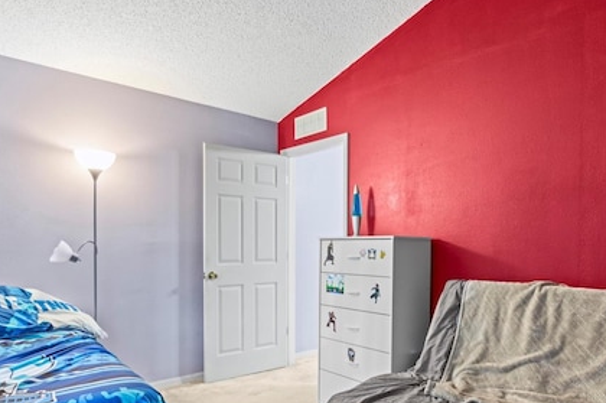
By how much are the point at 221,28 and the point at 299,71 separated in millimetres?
701

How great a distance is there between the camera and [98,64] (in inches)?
124

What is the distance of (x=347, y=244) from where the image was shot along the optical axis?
2.74 metres

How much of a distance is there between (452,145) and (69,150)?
8.57ft

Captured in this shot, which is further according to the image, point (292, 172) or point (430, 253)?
point (292, 172)

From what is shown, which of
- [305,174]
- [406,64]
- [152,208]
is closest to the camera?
[406,64]

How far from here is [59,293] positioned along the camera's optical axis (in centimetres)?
304

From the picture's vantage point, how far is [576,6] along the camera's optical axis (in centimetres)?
211

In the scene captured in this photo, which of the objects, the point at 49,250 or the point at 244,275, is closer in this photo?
the point at 49,250

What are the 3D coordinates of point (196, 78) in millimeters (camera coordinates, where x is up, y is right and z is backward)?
(905, -779, -3389)

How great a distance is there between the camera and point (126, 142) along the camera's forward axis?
342cm

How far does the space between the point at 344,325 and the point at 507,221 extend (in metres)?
1.19

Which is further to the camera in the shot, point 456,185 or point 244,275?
point 244,275

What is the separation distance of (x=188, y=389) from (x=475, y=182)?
263cm

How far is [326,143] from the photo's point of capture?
358 centimetres

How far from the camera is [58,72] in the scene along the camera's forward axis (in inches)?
125

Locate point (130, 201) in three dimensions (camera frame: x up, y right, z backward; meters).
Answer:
(-0.02, -1.30, -3.39)

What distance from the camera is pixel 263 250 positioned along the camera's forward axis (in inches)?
151

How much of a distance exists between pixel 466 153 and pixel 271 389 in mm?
2275

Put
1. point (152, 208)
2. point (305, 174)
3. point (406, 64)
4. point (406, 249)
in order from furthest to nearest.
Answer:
point (305, 174)
point (152, 208)
point (406, 64)
point (406, 249)

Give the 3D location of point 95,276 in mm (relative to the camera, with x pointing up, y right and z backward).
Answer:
(-554, -1479, -3183)

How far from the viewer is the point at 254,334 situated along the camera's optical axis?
3720mm

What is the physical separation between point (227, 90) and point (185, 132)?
49cm
